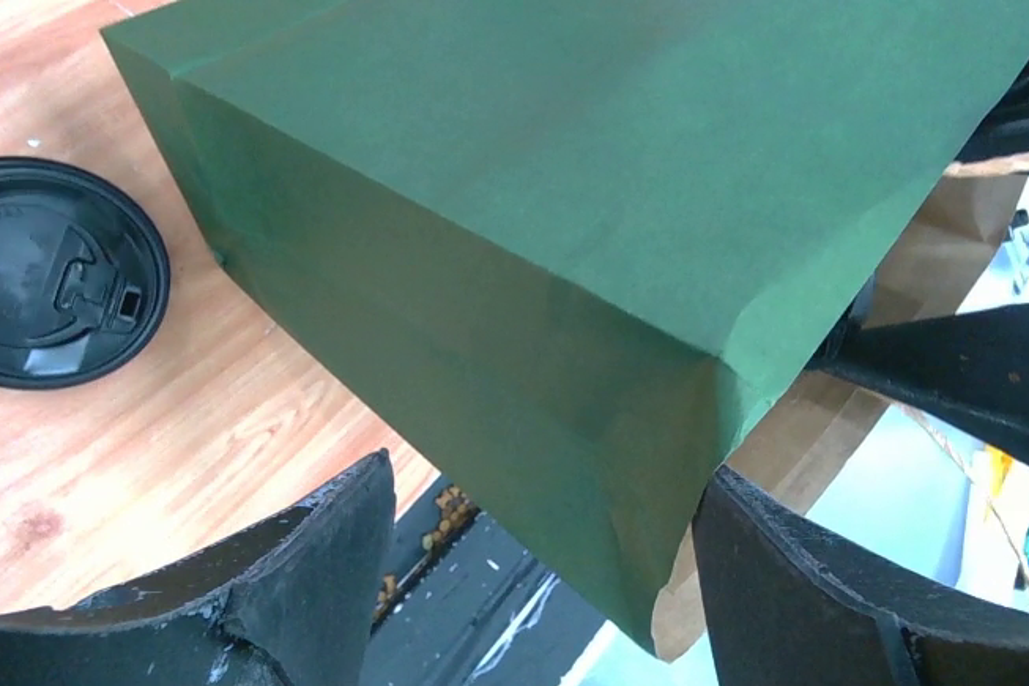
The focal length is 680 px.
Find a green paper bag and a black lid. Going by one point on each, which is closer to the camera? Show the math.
Green paper bag: pixel (557, 205), depth ≈ 12.8 cm
Black lid: pixel (22, 264), depth ≈ 27.0 cm
Depths: 12.8 < 27.0
Answer: green paper bag
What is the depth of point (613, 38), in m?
0.16
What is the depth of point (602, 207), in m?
0.13
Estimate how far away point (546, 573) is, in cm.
41.6
